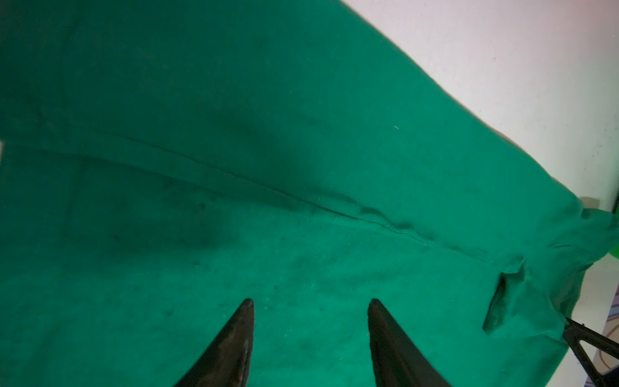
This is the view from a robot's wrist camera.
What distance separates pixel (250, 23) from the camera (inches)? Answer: Pixel (250, 23) sits about 4.2 inches away.
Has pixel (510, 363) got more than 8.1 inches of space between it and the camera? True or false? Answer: True
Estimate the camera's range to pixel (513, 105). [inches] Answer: It's roughly 8.1 inches from the lens.
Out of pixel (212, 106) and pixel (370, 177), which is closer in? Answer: I'd say pixel (212, 106).
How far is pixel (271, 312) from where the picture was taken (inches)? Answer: Looks like 5.4 inches.
